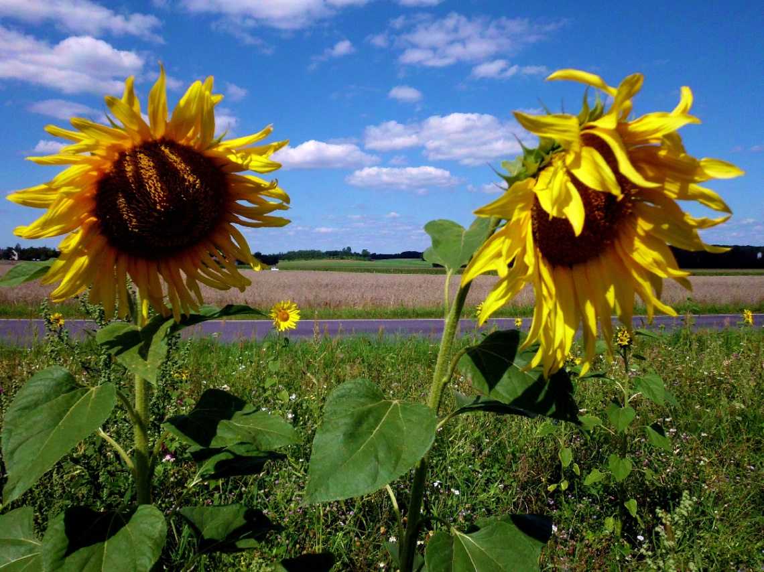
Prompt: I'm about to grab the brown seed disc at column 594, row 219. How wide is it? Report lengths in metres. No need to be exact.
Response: roughly 0.10 m

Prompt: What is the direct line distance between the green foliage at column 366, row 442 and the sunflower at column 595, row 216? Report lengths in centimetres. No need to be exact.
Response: Estimated: 28 cm.

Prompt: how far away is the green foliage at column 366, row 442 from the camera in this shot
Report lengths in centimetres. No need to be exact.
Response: Close to 56 cm.

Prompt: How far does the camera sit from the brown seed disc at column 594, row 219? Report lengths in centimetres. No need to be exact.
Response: Somewhere near 58 cm.

